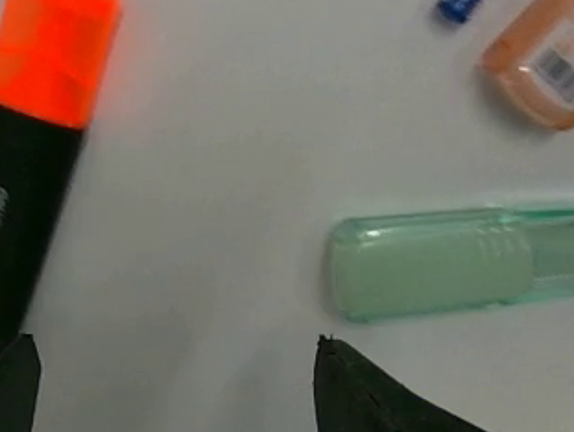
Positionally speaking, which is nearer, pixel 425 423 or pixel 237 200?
pixel 425 423

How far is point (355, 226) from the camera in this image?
0.616ft

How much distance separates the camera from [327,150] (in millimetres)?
187

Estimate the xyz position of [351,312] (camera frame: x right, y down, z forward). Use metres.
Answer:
(0.016, 0.025, 0.188)

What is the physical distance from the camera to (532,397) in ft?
0.67

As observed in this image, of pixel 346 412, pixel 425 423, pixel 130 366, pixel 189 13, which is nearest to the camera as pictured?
pixel 425 423

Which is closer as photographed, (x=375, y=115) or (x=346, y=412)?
(x=346, y=412)

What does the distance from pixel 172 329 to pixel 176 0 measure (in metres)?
0.09

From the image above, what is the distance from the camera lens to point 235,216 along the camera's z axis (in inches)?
7.51

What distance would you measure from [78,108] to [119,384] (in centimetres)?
8.0

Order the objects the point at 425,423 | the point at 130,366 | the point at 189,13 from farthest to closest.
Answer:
the point at 130,366 → the point at 189,13 → the point at 425,423

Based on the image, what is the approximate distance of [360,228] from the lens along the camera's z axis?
0.613ft

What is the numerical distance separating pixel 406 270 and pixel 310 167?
0.117 ft

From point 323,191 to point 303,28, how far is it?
0.133 feet

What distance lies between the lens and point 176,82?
0.597ft

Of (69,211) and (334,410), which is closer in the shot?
(334,410)

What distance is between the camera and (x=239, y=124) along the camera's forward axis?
0.18m

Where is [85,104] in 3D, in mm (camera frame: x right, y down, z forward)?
(-49, -27, 174)

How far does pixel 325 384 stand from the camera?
5.53 inches

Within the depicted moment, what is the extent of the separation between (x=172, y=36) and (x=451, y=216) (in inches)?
3.26

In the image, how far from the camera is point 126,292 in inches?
7.67

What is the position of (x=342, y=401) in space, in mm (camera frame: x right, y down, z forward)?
(9, 32, 125)

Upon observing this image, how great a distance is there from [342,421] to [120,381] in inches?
3.78
